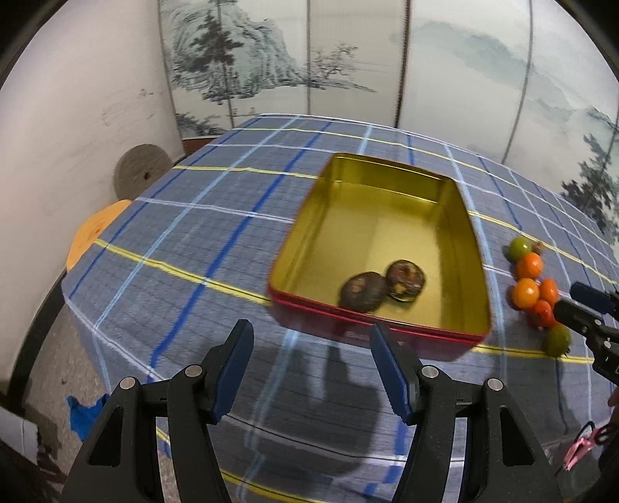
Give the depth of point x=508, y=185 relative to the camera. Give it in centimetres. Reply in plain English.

About 38.5cm from the camera.

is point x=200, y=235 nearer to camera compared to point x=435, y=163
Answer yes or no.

yes

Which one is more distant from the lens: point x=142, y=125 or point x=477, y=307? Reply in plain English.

The farther one is point x=142, y=125.

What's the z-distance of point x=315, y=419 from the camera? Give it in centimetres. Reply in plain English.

It's 14.2cm away.

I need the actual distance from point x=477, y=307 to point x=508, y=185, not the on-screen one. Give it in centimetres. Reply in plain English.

roughly 43.9cm

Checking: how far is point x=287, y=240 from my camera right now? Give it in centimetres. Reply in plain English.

I'd estimate 19.0cm.

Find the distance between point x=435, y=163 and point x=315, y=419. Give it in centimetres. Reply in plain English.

That's roughly 48.3cm.

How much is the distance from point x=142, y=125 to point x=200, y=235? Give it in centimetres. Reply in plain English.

About 155.5cm apart.

